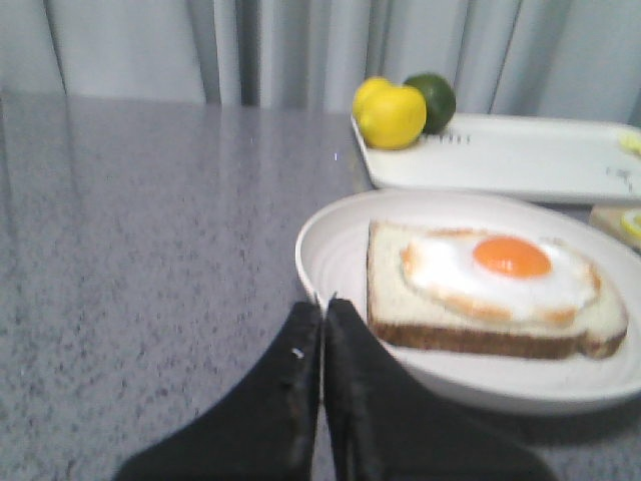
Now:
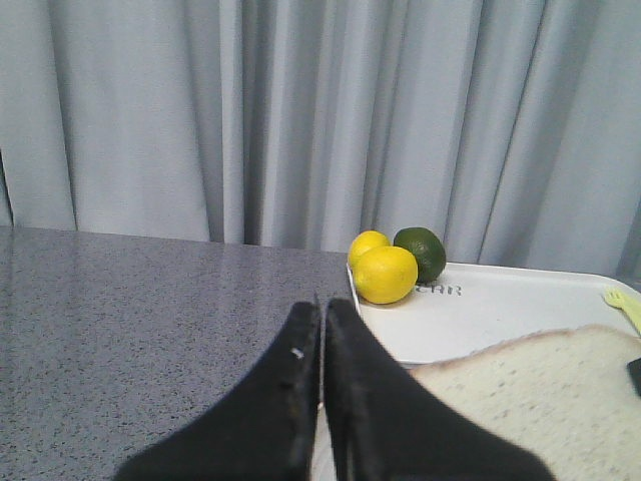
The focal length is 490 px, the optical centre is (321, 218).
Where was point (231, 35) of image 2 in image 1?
out of view
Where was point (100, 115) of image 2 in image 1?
out of view
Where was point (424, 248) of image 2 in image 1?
[432, 92]
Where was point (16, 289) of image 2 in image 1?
[6, 138]
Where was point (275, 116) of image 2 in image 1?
out of view
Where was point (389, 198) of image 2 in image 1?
[395, 52]
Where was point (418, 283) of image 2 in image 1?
[425, 130]
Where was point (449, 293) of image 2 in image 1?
[458, 141]
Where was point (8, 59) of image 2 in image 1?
out of view
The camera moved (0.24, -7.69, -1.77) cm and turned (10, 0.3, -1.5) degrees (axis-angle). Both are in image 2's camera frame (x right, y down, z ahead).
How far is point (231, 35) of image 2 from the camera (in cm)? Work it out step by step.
In image 1: out of view, so can't triangulate
Depth: about 66.2 cm
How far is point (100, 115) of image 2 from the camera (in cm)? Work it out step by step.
In image 1: out of view, so can't triangulate
Depth: about 70.4 cm
